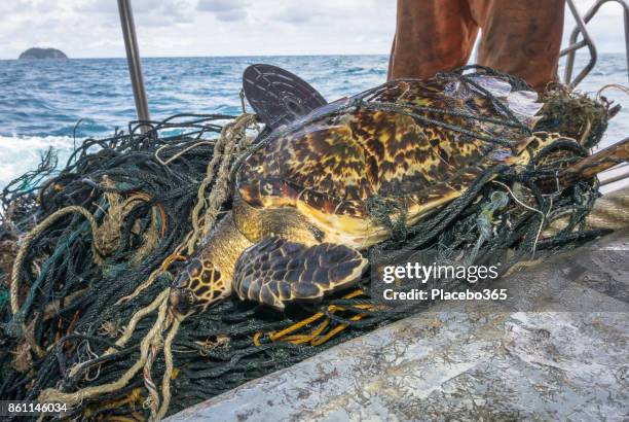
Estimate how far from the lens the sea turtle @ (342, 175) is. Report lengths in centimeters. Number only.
89.1

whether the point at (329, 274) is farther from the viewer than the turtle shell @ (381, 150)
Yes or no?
no

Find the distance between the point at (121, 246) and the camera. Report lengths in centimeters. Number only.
94.5

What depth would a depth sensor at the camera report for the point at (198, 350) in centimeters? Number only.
81.4

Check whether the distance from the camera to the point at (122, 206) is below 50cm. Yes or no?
no

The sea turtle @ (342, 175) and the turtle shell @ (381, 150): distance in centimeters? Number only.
7.1

